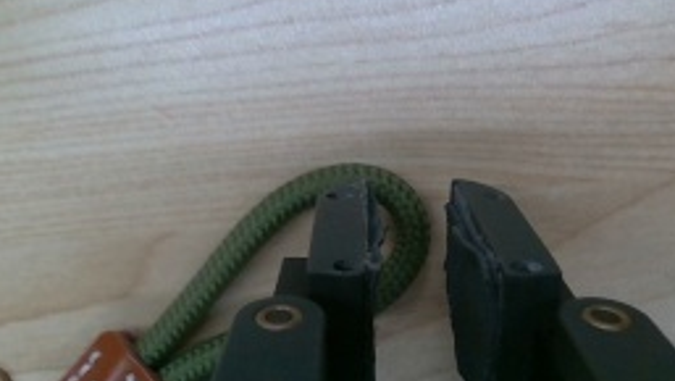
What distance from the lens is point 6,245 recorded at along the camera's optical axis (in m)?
0.132

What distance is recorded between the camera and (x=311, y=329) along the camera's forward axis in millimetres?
68

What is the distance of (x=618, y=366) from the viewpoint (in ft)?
0.197

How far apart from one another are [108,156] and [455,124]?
0.074 m

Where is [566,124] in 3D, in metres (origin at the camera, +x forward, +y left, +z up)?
(0.112, -0.046, 0.013)

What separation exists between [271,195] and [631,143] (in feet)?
0.239

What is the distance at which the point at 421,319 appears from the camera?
12.1 cm

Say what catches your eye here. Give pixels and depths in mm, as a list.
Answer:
- orange tag (103, 371): 118 mm

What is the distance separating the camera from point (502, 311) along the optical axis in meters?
0.073

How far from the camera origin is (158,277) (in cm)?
12.8

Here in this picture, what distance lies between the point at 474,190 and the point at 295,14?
5.1 cm

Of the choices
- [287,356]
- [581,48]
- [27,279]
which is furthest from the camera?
[27,279]

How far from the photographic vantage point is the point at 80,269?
0.427 ft

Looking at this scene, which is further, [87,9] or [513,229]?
[87,9]

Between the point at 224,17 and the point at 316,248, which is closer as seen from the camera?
the point at 316,248

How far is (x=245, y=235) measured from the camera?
117 millimetres

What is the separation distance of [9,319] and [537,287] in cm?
12.0

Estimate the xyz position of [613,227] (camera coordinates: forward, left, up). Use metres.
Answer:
(0.113, -0.056, -0.007)
